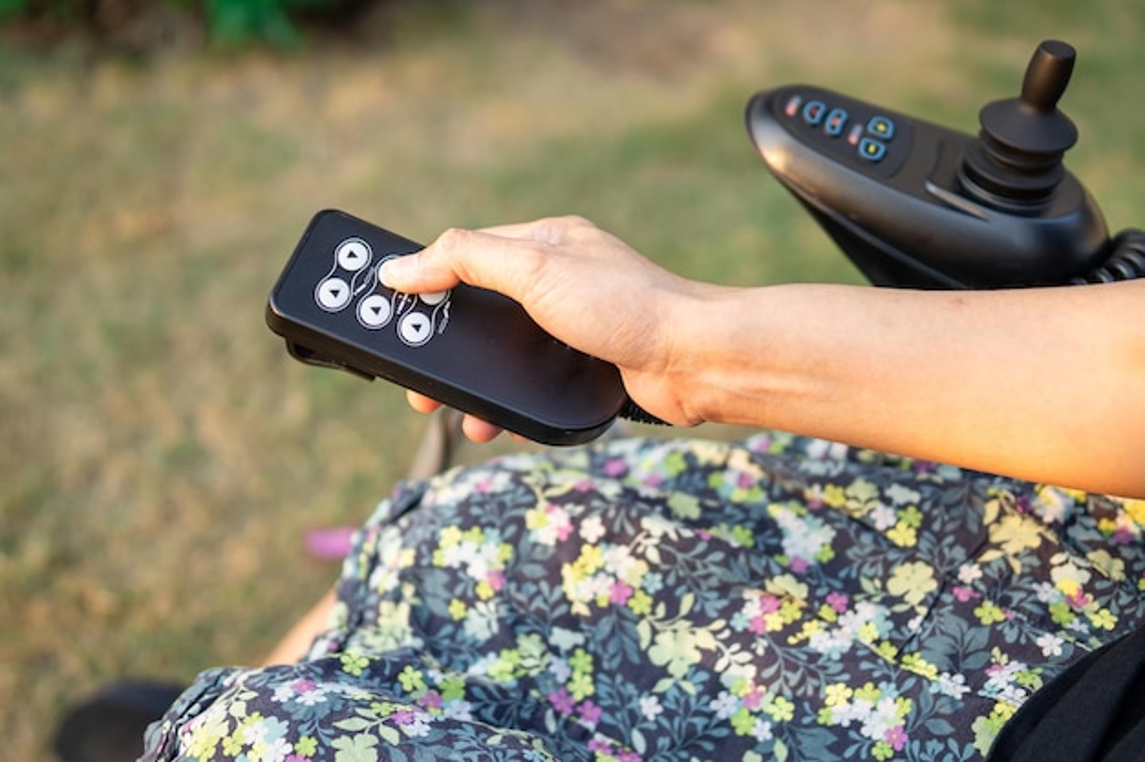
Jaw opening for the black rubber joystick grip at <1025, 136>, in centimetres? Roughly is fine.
3cm
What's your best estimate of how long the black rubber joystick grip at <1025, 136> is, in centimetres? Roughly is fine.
6cm
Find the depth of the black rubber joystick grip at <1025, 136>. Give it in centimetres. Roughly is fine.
64cm
